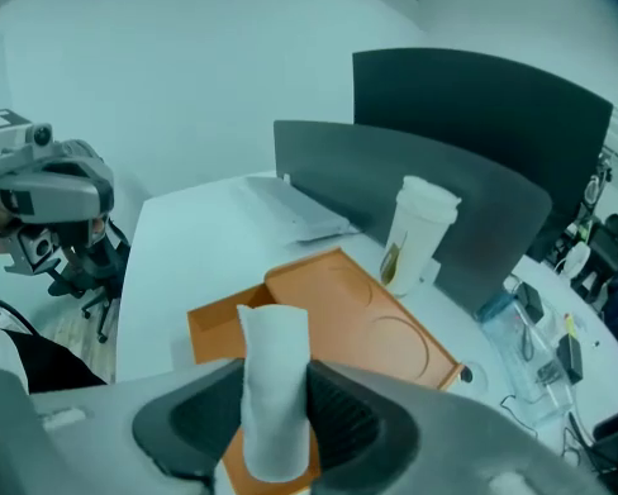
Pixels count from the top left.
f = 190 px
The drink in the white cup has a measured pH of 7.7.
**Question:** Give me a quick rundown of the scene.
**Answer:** A gripper is holding a white, roll-like object above an orange box on a white table. A white cup stands behind the box near dark panels, with a clear bin and cables off to the right. Another piece of equipment is at the left edge, with an office chair base behind it.

**Question:** Pixel (179, 169) and the paper cup at (417, 237): which is further from the camera?
**Answer:** pixel (179, 169)

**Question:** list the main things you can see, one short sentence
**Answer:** I can see a gripper holding a white roll-like object, an orange box, a white cup, dark panels, a clear bin, cables and a white table.

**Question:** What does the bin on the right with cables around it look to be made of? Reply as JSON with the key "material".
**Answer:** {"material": "clear plastic"}

**Question:** Let me know whether the dark divider panel at (442, 180) is farther from the camera than 63 centimetres. Return a boolean.
**Answer:** false

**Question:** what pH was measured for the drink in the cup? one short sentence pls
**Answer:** The drink in the white cup has a pH of 7.7.

